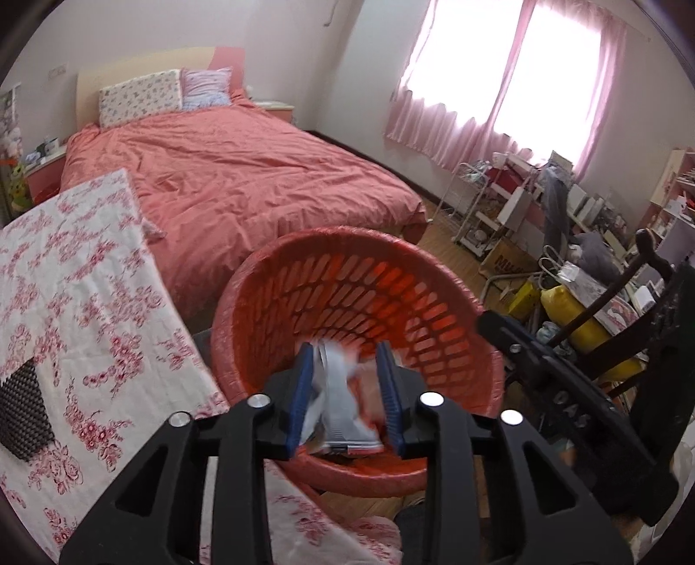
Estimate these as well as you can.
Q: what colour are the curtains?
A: pink
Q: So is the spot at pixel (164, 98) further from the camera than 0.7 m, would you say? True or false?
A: true
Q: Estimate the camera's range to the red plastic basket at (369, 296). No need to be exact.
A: 0.4 m
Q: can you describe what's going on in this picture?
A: a black gripper is reaching over a round plastic basket with some crumpled wrapper-like stuff in it, next to a surface covered with a floral cloth. behind it there's a bed with pillows and a window with light coming through the curtains. the right side of the room is cluttered with shelves, bags and other odds and ends.
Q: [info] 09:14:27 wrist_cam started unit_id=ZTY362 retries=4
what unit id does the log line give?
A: ZTY362
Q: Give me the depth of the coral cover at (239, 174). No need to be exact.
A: 0.9 m
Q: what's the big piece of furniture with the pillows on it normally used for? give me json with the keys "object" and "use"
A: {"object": "bed", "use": "sleeping or resting"}
